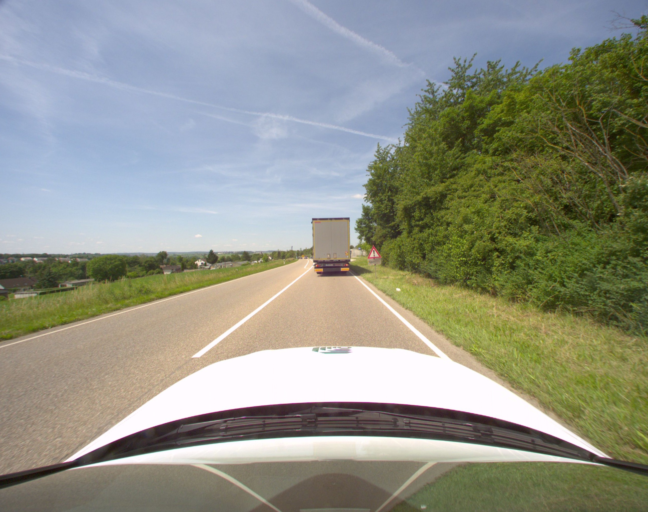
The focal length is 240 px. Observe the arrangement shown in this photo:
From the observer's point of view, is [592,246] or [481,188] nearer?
[592,246]

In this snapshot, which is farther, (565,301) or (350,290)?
(350,290)

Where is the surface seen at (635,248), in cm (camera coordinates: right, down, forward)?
(523, -10, 413)

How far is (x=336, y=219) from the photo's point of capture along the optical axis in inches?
631

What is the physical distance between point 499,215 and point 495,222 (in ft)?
0.83

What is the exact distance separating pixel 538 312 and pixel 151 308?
1077cm

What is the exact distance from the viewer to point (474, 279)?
809 cm

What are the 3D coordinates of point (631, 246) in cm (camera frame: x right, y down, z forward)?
(517, -13, 413)

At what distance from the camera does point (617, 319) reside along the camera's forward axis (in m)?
4.27

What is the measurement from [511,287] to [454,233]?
3790 millimetres

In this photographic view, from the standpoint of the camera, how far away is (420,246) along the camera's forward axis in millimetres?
13904

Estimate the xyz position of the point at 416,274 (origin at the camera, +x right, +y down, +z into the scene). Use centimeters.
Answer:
(534, 119, 1473)

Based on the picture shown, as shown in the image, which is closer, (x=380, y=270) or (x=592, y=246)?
(x=592, y=246)

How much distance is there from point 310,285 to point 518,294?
8.13 m

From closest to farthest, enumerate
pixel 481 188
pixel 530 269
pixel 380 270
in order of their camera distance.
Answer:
1. pixel 530 269
2. pixel 481 188
3. pixel 380 270

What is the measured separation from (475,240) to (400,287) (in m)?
3.32

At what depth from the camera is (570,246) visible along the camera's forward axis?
538 centimetres

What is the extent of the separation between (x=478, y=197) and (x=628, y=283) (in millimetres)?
5805

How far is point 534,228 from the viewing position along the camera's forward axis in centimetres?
727

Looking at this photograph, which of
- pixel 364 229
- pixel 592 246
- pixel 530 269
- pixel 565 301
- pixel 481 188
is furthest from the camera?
pixel 364 229

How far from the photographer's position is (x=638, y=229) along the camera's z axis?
13.1 feet

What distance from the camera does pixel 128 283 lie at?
11669mm

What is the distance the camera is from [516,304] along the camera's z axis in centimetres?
598
